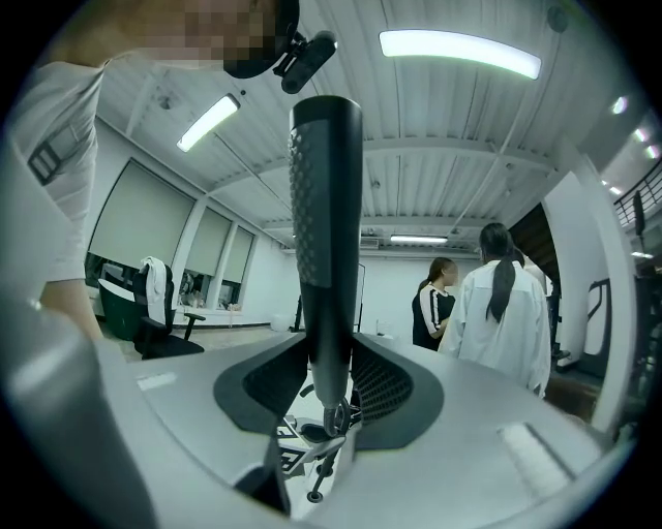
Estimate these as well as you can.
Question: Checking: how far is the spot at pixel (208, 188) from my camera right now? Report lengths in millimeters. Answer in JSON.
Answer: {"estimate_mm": 2478}

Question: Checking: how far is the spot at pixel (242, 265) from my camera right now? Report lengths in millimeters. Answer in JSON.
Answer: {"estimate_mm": 3884}

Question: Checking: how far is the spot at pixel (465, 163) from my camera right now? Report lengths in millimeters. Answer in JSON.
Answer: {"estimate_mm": 1447}

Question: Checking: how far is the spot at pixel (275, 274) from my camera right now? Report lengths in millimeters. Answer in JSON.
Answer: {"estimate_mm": 4797}

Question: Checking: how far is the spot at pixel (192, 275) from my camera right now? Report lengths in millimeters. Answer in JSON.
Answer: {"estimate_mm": 2697}

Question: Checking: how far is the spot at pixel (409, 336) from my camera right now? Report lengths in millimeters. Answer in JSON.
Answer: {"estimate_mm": 3494}

